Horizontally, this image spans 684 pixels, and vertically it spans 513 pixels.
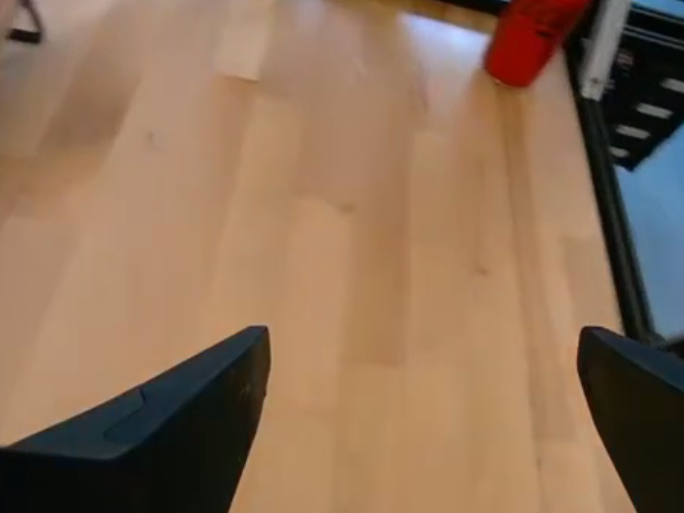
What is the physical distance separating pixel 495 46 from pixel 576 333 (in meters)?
0.298

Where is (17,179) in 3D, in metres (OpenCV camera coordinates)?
(-0.226, -0.054, 0.358)

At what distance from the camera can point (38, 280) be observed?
0.328 m

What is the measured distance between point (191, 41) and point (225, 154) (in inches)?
5.13

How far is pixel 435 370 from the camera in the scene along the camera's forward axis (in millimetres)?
346

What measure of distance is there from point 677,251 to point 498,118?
56.82 inches

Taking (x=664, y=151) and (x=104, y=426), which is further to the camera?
(x=664, y=151)

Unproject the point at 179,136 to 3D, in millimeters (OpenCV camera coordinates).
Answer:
(-128, -95, 402)

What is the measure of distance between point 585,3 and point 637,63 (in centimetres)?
23.4

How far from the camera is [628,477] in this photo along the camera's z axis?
85 mm

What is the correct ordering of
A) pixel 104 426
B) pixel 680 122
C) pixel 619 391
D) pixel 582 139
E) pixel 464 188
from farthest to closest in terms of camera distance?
pixel 680 122
pixel 582 139
pixel 464 188
pixel 619 391
pixel 104 426

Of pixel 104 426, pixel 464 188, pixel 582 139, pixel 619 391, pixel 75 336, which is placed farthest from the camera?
pixel 582 139

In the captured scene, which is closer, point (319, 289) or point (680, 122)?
point (319, 289)

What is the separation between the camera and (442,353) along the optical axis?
1.160 feet

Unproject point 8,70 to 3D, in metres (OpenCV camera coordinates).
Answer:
(-0.259, -0.145, 0.401)

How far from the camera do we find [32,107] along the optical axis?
38.9 centimetres

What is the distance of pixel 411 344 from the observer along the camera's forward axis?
1.157 feet

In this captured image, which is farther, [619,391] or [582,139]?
[582,139]

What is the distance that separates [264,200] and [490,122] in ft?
0.794

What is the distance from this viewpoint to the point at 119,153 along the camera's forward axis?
384 mm

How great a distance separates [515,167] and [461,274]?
5.39 inches

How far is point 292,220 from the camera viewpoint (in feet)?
1.259

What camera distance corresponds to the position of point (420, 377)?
13.46 inches
